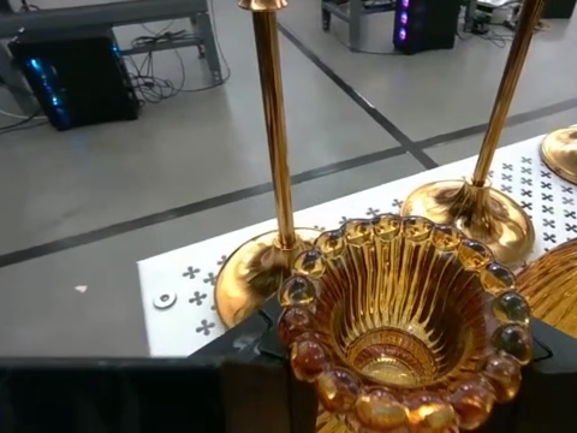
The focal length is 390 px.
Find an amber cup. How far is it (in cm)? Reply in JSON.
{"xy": [405, 319], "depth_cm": 9.1}
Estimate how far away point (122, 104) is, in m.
2.19
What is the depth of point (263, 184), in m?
1.81
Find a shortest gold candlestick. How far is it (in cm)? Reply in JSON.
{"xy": [475, 208], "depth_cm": 18.3}
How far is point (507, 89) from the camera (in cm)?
14.8
